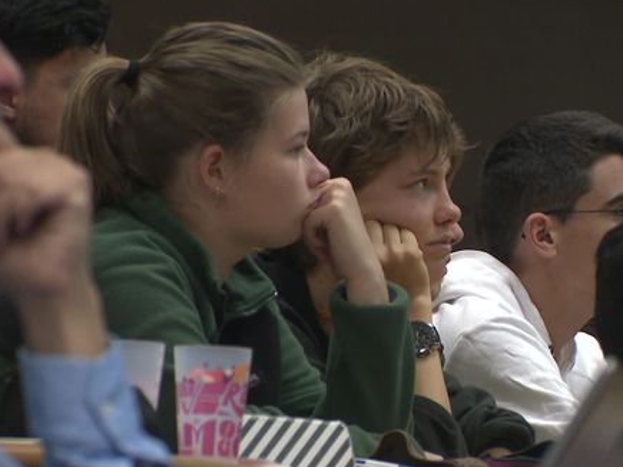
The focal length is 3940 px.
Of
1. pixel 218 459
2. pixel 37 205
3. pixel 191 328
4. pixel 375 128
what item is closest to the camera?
pixel 37 205

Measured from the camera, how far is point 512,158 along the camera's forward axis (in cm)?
1038

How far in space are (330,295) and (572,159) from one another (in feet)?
9.25

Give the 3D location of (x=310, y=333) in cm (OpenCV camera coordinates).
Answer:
(0, 21, 812)

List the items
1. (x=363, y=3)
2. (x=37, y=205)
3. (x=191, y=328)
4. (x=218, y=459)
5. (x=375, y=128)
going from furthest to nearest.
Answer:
1. (x=363, y=3)
2. (x=375, y=128)
3. (x=191, y=328)
4. (x=218, y=459)
5. (x=37, y=205)

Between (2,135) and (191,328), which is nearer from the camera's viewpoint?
(2,135)

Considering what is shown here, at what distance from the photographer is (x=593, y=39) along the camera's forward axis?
598 inches

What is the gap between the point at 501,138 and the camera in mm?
10576

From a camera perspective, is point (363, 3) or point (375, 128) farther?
point (363, 3)

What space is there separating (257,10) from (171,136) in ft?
24.2

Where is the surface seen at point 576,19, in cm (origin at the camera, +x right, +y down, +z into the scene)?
(101, -82, 1508)

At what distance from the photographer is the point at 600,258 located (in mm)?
6974

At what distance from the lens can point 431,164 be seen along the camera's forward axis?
852 centimetres

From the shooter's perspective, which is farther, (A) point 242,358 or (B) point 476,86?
(B) point 476,86

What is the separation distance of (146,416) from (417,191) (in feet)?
11.1

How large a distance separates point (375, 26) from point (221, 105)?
7701 millimetres

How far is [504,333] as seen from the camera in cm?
887

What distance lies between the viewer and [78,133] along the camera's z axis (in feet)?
23.1

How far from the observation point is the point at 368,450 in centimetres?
642

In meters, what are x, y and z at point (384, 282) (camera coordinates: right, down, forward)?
(0.14, 0.09, 7.42)

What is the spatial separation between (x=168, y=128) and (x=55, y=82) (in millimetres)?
1565

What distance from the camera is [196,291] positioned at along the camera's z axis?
6794mm

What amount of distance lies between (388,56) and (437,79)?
334 mm
